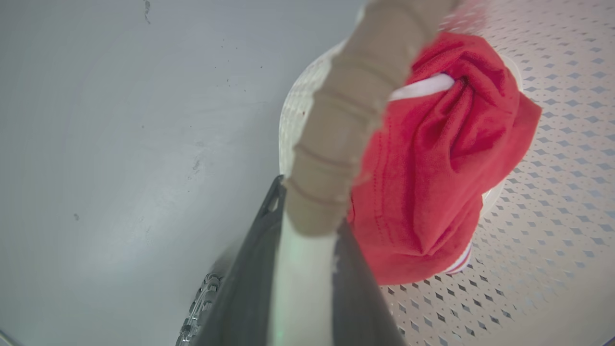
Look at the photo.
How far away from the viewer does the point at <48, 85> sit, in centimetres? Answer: 37.8 cm
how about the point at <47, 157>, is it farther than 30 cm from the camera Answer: yes
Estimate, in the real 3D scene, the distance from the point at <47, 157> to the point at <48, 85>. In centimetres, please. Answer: 12.8 cm
